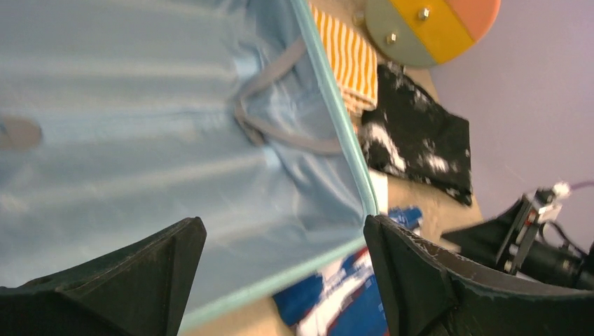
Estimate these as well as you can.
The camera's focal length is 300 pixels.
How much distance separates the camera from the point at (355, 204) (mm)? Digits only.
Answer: 378
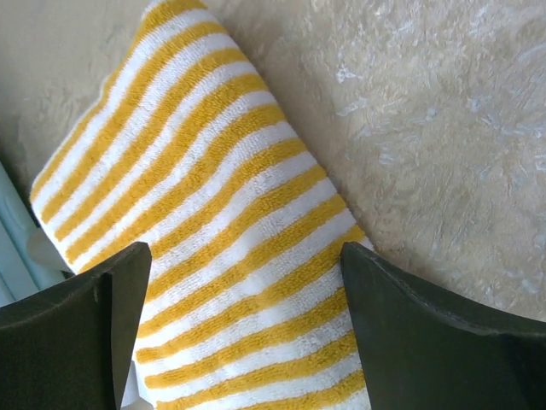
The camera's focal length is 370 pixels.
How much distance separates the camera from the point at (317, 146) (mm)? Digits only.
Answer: 181
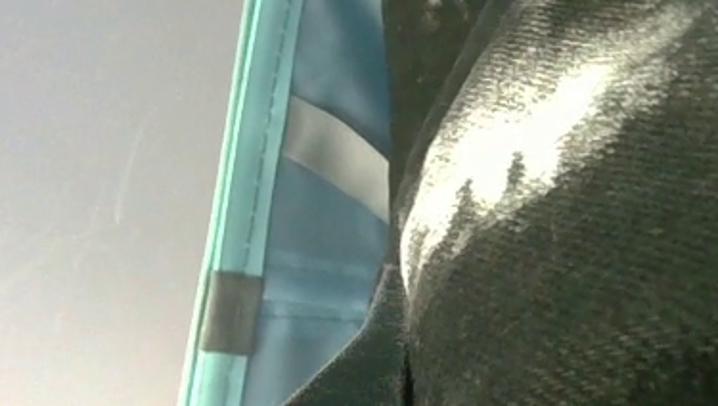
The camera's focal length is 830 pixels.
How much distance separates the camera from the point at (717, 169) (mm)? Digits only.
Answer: 76
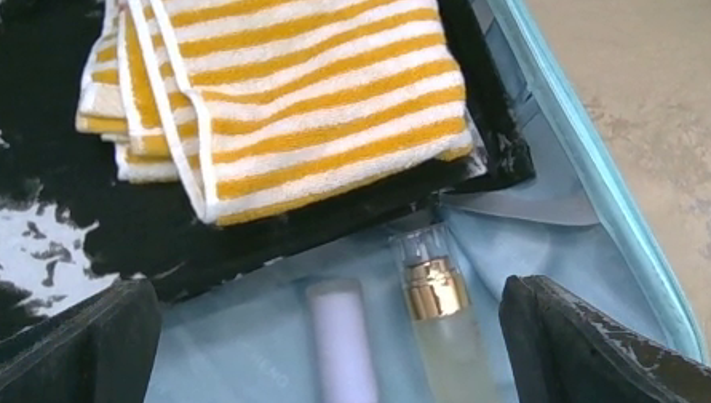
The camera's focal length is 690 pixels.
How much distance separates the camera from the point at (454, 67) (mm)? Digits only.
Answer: 362
